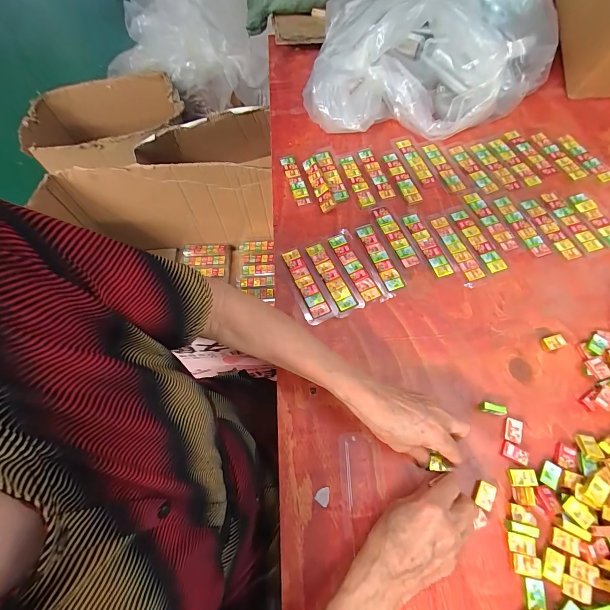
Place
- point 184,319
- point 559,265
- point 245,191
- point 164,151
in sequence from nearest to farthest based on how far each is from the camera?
point 184,319, point 559,265, point 245,191, point 164,151

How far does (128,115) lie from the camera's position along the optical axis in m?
1.425

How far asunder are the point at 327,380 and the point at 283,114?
1.900ft

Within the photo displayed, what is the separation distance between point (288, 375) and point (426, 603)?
0.872 feet

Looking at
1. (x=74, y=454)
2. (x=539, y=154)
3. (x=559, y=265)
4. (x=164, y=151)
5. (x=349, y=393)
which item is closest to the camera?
(x=74, y=454)

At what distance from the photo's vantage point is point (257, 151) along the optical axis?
113.7cm

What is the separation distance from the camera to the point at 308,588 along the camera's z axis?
31.7cm

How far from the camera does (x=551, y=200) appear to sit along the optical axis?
51.6 cm

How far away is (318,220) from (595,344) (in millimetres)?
412

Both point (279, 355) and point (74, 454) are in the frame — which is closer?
point (74, 454)

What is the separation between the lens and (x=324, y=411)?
0.398 meters

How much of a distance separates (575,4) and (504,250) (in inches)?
23.23

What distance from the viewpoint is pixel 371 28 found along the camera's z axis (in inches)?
23.15

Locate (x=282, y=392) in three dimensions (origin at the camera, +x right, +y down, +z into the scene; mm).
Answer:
(-29, 112, 410)

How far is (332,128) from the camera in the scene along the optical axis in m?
0.584

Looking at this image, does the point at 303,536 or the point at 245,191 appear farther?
the point at 245,191

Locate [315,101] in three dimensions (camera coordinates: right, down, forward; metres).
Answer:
(0.019, -0.361, 0.566)

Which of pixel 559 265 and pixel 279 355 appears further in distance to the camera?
pixel 559 265

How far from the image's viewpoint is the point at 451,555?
283 mm

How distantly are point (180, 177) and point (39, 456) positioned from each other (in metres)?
0.681

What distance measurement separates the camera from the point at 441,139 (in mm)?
601

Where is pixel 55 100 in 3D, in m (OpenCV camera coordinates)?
(-1.134, -0.929, 1.449)

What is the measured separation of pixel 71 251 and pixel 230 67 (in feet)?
4.692
